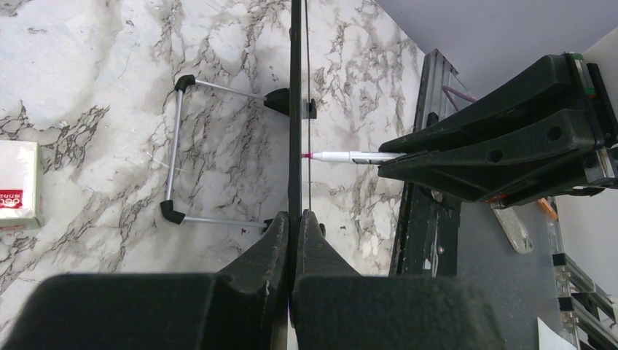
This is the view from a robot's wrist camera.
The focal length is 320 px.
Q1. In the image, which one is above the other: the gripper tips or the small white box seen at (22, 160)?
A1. the small white box seen at (22, 160)

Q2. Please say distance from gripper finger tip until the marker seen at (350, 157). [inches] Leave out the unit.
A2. 4.0

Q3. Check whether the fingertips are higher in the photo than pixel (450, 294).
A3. yes

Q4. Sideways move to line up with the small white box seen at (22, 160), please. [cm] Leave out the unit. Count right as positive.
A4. -18.6

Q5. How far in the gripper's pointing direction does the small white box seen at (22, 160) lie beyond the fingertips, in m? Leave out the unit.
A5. 0.064

